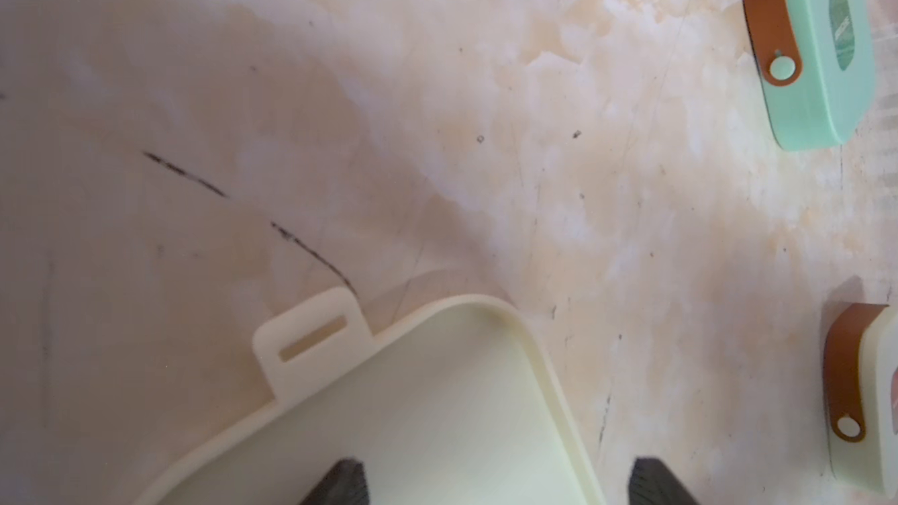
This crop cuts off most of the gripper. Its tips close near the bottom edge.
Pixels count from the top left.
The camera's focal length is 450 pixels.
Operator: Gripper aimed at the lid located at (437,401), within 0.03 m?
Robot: Yes.
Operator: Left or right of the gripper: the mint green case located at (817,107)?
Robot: right
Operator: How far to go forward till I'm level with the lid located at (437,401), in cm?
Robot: 2.1
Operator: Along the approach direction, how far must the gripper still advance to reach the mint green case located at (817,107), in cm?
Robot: 17.1
